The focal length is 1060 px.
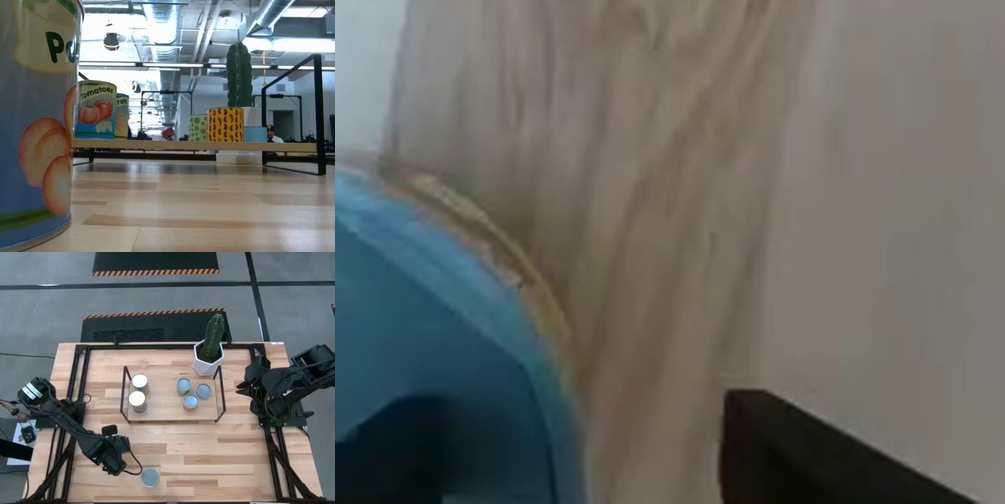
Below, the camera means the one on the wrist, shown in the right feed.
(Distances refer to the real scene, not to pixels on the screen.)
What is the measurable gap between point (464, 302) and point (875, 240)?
0.180 ft

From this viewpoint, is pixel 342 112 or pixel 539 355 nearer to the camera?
pixel 539 355

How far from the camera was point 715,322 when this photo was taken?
0.131 meters

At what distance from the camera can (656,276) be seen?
0.426ft

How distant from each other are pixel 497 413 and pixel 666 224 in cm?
3.5

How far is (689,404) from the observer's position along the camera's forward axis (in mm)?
132

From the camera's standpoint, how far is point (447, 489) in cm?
10.7

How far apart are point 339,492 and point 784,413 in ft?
0.144

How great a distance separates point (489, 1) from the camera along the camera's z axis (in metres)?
0.124

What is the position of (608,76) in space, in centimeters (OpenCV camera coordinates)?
(-0.8, -2.1, 12.6)

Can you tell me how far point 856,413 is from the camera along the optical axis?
134 millimetres

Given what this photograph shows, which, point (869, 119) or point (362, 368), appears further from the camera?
point (869, 119)

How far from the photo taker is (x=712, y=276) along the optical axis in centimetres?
13.0

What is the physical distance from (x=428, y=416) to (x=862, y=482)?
0.131 feet

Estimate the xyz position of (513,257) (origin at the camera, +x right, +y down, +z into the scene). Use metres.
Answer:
(-0.019, 0.001, 0.124)

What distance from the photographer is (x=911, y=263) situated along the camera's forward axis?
13.2 centimetres

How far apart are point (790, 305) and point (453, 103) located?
0.155 feet

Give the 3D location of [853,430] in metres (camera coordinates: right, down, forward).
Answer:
(0.021, 0.022, 0.134)

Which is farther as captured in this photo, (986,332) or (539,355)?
(986,332)

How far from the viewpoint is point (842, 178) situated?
130mm

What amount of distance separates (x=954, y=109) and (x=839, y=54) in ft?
0.048
